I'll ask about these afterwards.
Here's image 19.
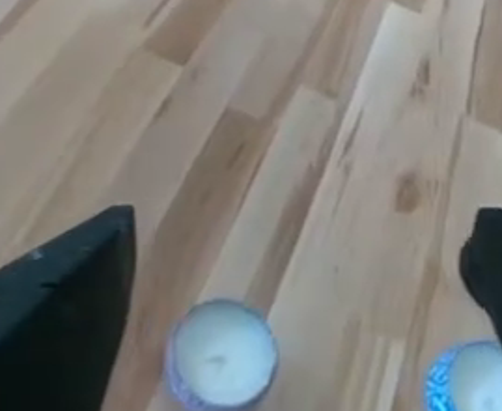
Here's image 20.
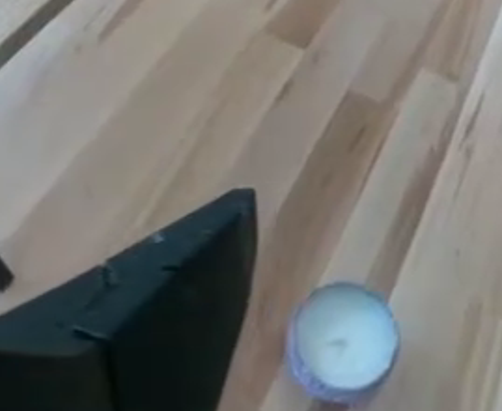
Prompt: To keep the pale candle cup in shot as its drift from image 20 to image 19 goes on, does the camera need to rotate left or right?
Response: Left.

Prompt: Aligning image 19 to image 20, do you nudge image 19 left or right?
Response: Right.

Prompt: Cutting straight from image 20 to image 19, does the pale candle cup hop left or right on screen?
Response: Left.

